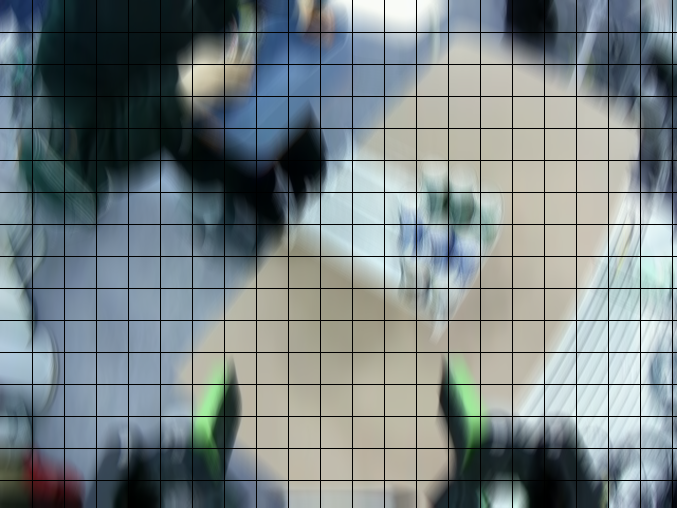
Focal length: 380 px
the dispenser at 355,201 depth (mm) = 806
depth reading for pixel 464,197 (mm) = 614
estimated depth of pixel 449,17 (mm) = 2184
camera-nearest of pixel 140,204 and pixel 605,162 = pixel 605,162
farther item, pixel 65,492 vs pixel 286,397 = pixel 65,492
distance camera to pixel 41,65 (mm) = 466
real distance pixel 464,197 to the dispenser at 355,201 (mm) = 262
